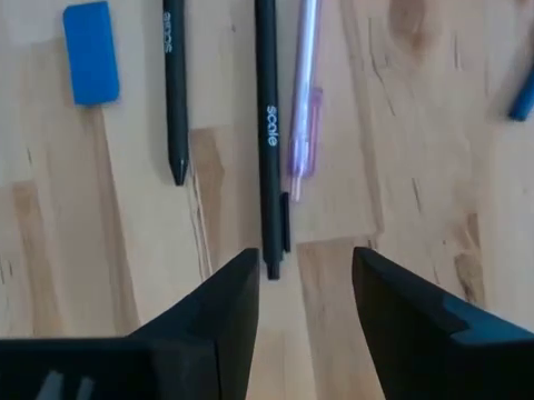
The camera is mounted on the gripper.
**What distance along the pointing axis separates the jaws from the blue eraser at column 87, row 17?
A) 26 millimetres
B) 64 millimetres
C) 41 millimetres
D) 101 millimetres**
D

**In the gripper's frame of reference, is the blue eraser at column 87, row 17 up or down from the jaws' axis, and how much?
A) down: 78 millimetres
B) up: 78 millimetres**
B

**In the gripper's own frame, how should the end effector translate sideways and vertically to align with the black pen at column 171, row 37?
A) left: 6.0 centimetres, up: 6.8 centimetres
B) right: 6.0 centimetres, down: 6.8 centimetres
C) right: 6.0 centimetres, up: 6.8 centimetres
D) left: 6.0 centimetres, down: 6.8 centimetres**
A

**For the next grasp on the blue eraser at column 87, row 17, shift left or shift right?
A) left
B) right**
A

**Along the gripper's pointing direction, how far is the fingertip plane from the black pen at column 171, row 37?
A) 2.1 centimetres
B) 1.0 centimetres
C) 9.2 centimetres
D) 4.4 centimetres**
C

